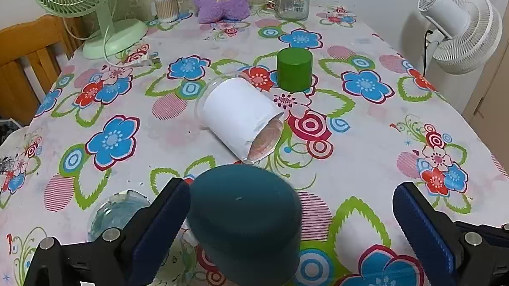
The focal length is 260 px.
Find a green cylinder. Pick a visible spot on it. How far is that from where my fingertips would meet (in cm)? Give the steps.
Where the fingertips would meet: pixel (289, 175), depth ≈ 13.1 cm
Green cylinder: pixel (295, 69), depth ≈ 34.4 cm
Ahead = object depth − fingertip depth = 34.4 − 13.1 = 21.3 cm
Right of the fingertips ≈ 0.8 cm
Down from the fingertips ≈ -8.6 cm
Distance = √(ahead² + right² + down²) = √(21.3² + 0.8² + (-8.6)²) = 23.0 cm
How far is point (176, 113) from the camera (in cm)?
32.5
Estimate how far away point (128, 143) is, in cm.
28.1
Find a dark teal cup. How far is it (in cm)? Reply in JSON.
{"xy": [245, 231], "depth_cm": 11.0}
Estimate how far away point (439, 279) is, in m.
0.060
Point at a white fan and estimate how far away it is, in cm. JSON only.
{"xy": [461, 33], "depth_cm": 63.5}
